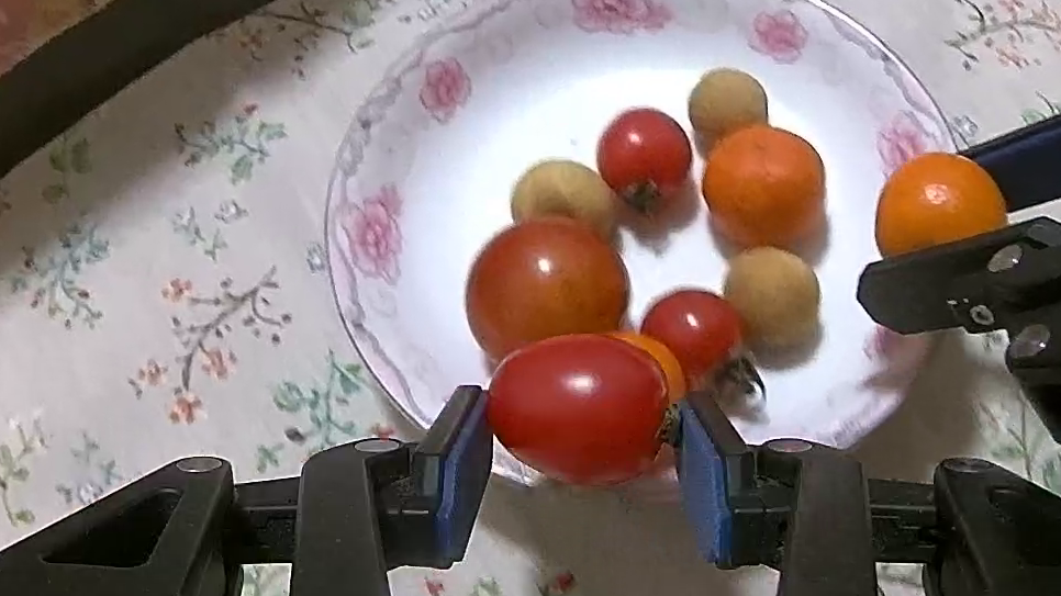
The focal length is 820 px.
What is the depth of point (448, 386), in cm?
20.6
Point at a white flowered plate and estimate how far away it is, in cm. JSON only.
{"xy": [545, 59], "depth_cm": 27.6}
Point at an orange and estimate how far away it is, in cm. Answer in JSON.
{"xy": [935, 198], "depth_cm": 16.4}
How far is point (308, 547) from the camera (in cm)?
8.1
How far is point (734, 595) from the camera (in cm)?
19.2
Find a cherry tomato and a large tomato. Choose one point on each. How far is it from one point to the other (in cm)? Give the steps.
Cherry tomato: at (576, 406), depth ~ 14.3 cm
Large tomato: at (545, 277), depth ~ 19.8 cm
Offset across the image ~ 2.1 cm
Depth offset = 19.8 - 14.3 = 5.5 cm
Distance = sqrt(offset across the image**2 + depth offset**2) = sqrt(2.1**2 + 5.5**2) = 5.9 cm
